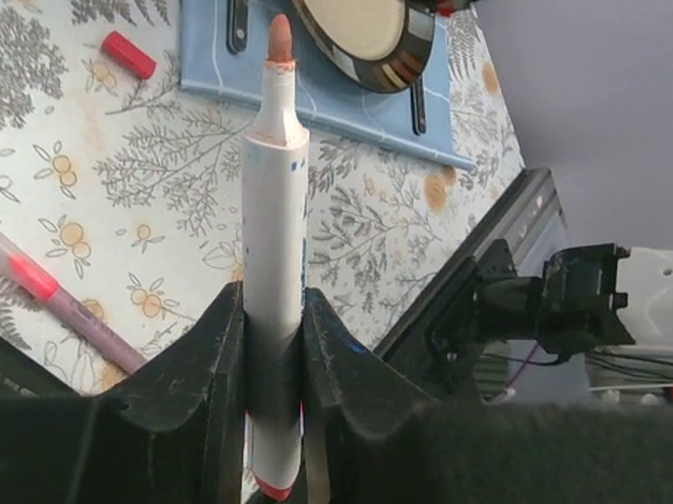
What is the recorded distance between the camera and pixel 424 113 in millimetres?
557

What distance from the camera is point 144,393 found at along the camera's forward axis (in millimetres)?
77

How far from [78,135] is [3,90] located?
0.042 m

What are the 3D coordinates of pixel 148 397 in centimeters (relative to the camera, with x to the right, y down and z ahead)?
(-2.5, 1.9, 7.5)

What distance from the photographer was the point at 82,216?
28.9 centimetres

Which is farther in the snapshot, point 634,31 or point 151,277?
point 634,31

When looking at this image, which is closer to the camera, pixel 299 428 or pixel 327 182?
pixel 299 428

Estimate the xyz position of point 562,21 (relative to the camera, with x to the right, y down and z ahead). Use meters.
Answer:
(0.269, -0.277, 0.701)

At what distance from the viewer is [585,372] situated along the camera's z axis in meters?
0.852

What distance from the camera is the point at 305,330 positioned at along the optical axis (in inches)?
4.28

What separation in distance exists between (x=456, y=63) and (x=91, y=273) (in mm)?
486

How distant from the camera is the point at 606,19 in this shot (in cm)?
67.8

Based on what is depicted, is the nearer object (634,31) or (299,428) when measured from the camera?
(299,428)

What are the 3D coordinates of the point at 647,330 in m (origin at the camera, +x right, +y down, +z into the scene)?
(0.247, 0.062, 0.485)

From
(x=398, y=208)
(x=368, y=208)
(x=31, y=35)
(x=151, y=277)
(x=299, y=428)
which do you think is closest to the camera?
(x=299, y=428)

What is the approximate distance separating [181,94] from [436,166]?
0.305 meters

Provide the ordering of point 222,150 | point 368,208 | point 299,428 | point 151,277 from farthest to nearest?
point 368,208
point 222,150
point 151,277
point 299,428

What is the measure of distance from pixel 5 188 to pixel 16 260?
37 mm

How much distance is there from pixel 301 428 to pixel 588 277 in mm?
439

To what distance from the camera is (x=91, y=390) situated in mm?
286

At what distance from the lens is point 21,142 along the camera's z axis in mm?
267

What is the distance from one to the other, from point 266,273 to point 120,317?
220mm

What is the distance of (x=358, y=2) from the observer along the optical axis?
483 millimetres
